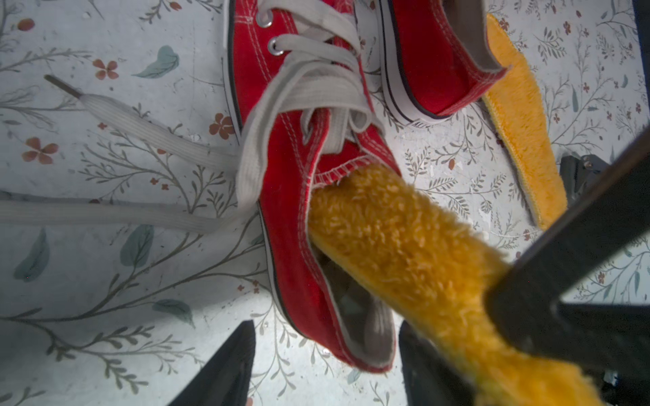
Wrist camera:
1. Using the camera on my hand, how far up or down is the fuzzy orange insole located at (396, 242) from where I point?
1. down 4.1 centimetres
2. up 4.1 centimetres
2
2. Could you work out how far sideways the hand needs to shift to line up with the fuzzy orange insole located at (396, 242)?
1. left 2.5 centimetres
2. right 2.5 centimetres
2
